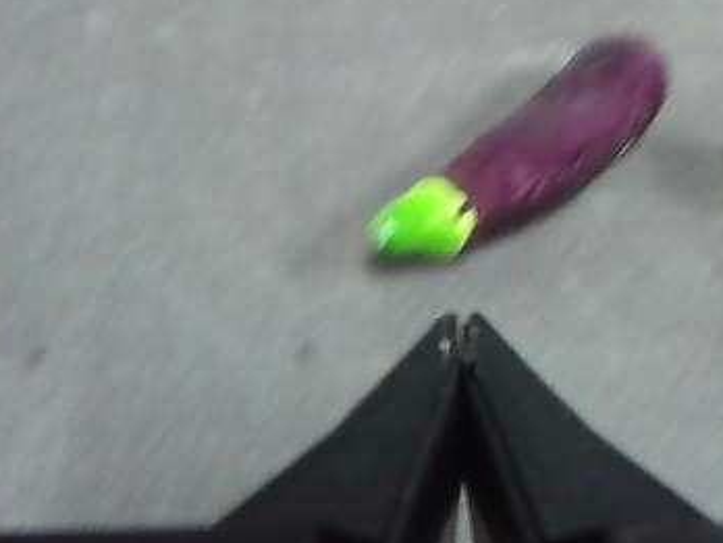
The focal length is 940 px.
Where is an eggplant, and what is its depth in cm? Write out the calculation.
Position in the image: (530, 163)
Endpoints: (497, 127), (558, 203)
Size in the image = √((558 − 497)² + (203 − 127)²) = 97 px
Real size ≈ 3.5 cm
Distance from the camera = focal length × real size / size in the image = 940 × 3.5 / 97 = 33.9 cm
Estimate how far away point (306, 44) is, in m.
0.414
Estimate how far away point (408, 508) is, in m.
0.086
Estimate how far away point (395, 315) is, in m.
0.289
